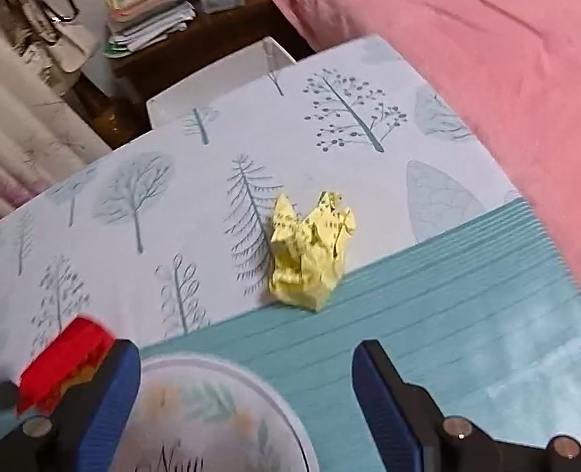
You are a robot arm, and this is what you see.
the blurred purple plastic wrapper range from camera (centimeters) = not visible
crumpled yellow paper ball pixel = 311,252
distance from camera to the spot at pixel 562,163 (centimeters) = 41.1
